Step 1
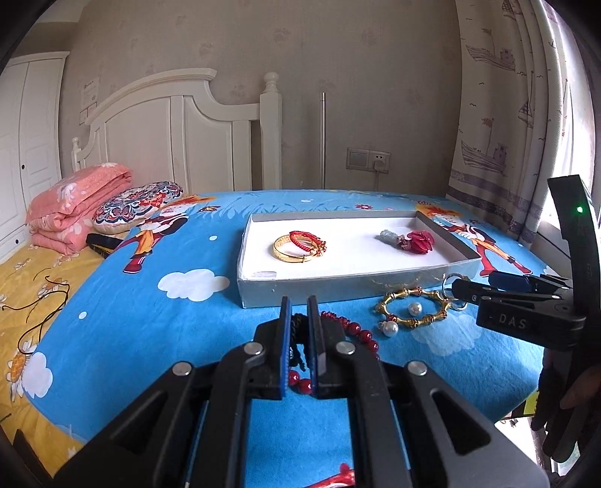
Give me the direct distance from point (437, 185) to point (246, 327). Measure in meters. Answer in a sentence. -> It comes to 0.996m.
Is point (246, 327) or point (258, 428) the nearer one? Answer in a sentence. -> That's point (258, 428).
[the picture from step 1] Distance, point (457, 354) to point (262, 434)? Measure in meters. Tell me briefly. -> 0.169m
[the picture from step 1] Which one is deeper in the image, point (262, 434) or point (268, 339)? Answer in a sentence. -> I think point (262, 434).
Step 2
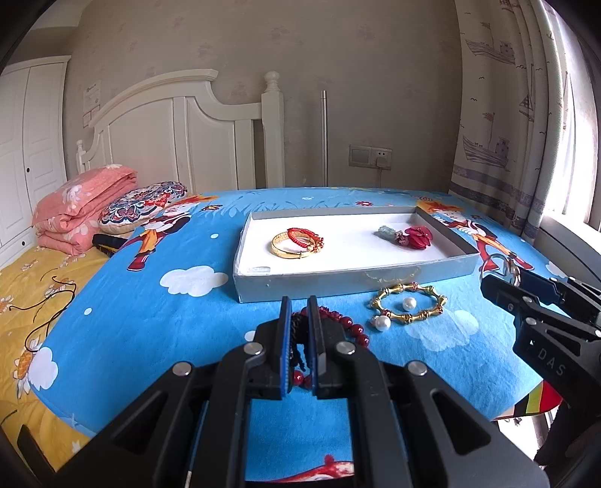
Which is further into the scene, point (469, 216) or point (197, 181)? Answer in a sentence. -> It would be point (197, 181).
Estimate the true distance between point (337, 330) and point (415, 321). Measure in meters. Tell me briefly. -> 0.145m
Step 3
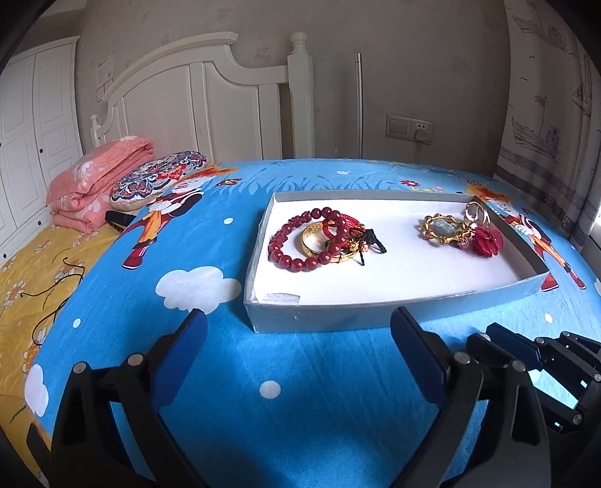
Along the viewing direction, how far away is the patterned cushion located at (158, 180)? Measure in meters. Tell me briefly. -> Roughly 0.568m.
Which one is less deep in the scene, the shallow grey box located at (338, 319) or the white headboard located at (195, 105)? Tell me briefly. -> the shallow grey box
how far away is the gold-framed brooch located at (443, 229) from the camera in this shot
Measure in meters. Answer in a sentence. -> That's 0.232m.
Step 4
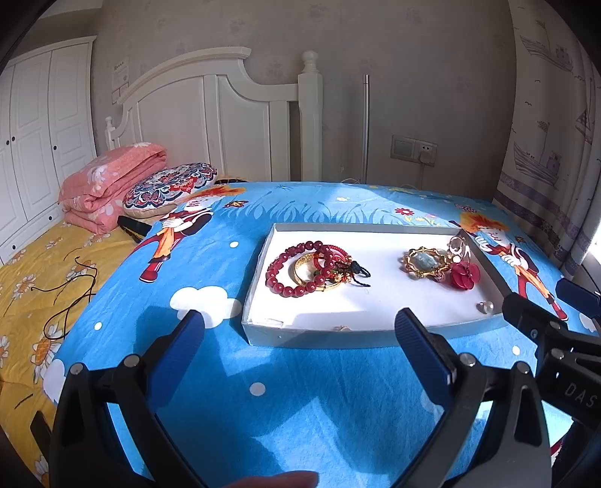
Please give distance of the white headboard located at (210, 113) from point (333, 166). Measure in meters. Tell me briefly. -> 0.601m
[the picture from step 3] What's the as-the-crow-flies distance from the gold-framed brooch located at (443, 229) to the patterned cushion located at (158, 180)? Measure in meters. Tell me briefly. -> 0.694m or so.
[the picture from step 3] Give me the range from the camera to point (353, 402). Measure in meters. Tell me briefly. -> About 0.112m from the camera.
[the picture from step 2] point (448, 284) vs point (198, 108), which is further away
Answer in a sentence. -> That's point (198, 108).
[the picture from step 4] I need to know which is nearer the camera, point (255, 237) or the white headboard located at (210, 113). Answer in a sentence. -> Point (255, 237) is in front.
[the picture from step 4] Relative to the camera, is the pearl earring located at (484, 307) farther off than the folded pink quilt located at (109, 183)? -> no
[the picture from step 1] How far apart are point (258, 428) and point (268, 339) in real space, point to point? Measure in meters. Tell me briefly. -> Roughly 0.087m.
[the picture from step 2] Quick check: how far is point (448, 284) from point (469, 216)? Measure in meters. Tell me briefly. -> ~0.344m
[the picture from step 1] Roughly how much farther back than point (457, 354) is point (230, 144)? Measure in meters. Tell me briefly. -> Close to 0.719m.
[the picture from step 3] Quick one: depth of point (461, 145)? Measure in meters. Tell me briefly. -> 0.655m.
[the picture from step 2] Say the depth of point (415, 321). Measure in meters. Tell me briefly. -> 0.191m or so.
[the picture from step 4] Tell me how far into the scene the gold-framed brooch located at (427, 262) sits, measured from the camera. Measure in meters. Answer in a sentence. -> The camera is 0.265m from the gold-framed brooch located at (427, 262).
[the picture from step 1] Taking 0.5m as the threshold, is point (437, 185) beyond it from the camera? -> yes
